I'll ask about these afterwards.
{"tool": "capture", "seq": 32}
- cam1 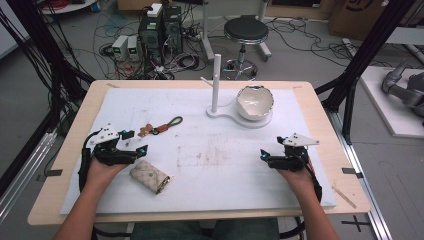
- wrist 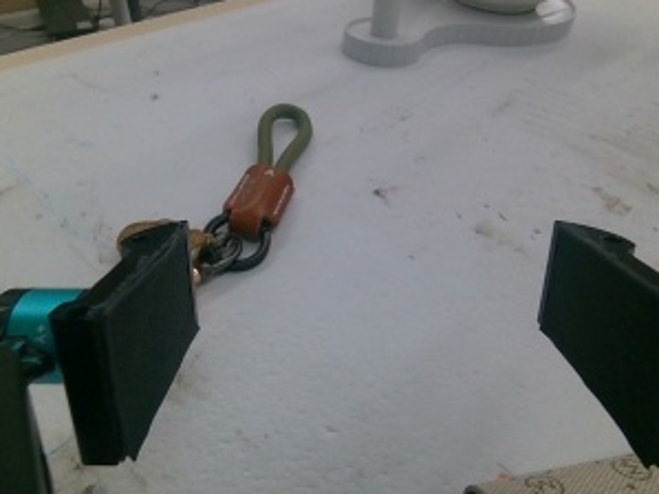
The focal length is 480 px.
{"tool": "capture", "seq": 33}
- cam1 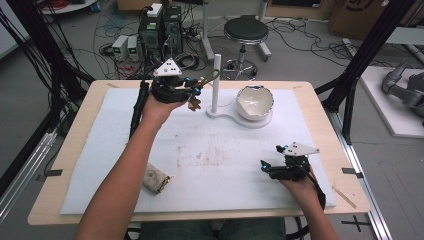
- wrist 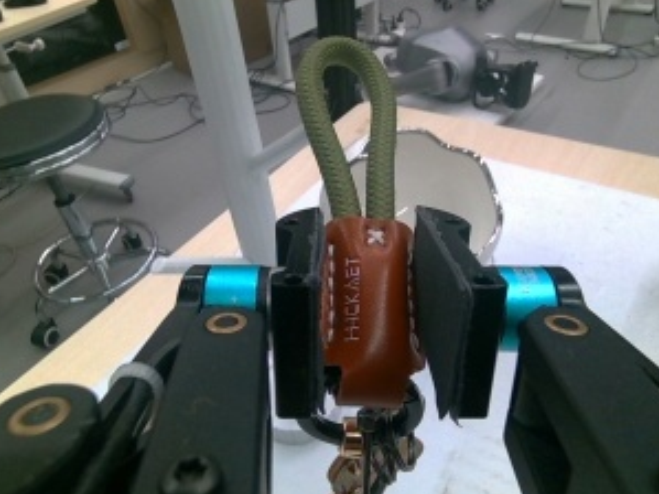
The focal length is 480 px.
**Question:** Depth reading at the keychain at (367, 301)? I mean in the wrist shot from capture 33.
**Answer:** 9.7 cm

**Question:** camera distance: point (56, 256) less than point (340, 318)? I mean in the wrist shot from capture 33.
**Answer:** nope

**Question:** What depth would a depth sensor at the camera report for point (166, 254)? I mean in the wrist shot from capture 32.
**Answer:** 9.0 cm

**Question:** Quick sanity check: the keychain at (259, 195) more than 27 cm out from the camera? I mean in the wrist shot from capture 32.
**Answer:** nope

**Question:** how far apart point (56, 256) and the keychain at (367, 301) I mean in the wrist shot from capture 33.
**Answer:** 142.0 cm

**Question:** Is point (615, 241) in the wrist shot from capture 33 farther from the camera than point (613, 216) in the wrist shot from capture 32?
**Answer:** yep

